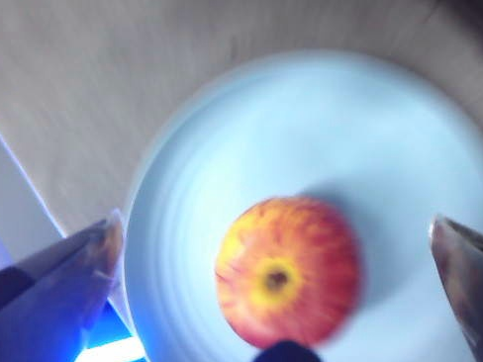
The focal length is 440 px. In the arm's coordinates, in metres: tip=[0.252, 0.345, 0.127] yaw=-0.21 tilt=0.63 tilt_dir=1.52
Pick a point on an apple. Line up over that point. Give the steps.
Apple: pixel (288, 270)
Where the gripper would land: (291, 233)
Offset right in the image ≈ -0.002 m
Offset up in the image ≈ -0.014 m
Image right, in the arm's axes = (cos(yaw), sin(yaw)) = (cos(-0.21), sin(-0.21)) = (0.978, -0.208)
Image up, in the arm's axes = (-sin(yaw), cos(yaw)) = (0.208, 0.978)
Move = offset right × image right + offset up × image up = -0.002 × (0.978, -0.208) + (-0.014) × (0.208, 0.978) = (-0.005, -0.013) m
New position = tip + move = (0.252, 0.345) + (-0.005, -0.013) = (0.247, 0.332) m
Length of the move = √((-0.005)² + (-0.013)²) = 0.014 m
Lined up to begin with (within 0.02 m)? 0.014 < 0.02, so yes
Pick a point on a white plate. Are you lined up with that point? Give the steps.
White plate: pixel (337, 127)
Where the gripper would land: (291, 233)
Offset right in the image ≈ 0.020 m
Offset up in the image ≈ 0.061 m
Image right, in the arm's axes = (cos(yaw), sin(yaw)) = (cos(-0.21), sin(-0.21)) = (0.978, -0.208)
Image up, in the arm's axes = (-sin(yaw), cos(yaw)) = (0.208, 0.978)
Move = offset right × image right + offset up × image up = 0.020 × (0.978, -0.208) + 0.061 × (0.208, 0.978) = (0.032, 0.055) m
New position = tip + move = (0.252, 0.345) + (0.032, 0.055) = (0.284, 0.400) m
Length of the move = √(0.032² + 0.055²) = 0.064 m
Lined up (within 0.02 m)? 0.064 ≥ 0.02, so no
